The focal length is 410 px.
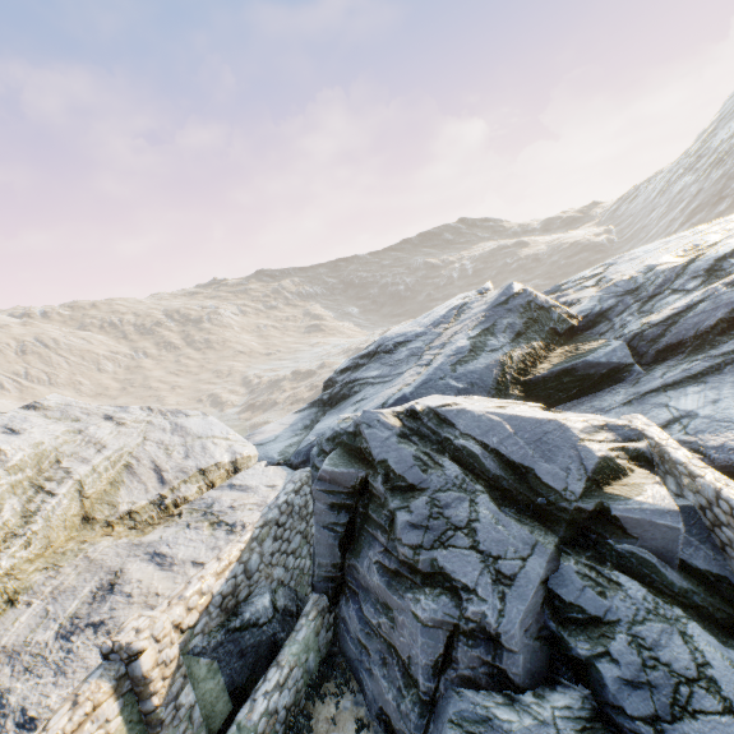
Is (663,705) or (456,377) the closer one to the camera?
(663,705)

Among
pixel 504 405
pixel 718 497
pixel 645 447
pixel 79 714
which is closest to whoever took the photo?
pixel 79 714

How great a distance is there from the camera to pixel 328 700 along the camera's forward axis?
767 centimetres

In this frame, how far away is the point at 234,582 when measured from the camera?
7.83m

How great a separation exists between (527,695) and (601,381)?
9.28 m

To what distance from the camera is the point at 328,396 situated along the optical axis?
19.4m

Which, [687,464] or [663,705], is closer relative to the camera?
[663,705]

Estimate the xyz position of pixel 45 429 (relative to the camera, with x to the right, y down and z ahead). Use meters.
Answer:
(-10.82, 2.13, 13.56)

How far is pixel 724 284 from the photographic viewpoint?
1230cm

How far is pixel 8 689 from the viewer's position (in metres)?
6.44

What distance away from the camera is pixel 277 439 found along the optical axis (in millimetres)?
17177

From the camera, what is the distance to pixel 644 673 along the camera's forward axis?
5.48 metres

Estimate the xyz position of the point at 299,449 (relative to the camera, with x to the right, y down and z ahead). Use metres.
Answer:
(-2.19, 2.70, 13.11)

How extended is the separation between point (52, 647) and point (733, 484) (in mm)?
11718

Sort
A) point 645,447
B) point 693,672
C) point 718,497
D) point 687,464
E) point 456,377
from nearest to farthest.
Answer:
point 693,672
point 718,497
point 687,464
point 645,447
point 456,377

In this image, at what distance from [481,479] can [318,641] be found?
4.94m

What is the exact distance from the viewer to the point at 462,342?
12.8 meters

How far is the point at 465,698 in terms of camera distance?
5.87 m

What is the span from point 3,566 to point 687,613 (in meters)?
13.0

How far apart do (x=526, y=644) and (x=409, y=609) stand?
70.8 inches

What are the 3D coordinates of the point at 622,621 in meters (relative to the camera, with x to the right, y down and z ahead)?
(3.67, 3.67, 5.93)

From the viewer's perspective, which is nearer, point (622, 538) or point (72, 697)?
point (72, 697)

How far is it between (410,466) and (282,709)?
4749 millimetres
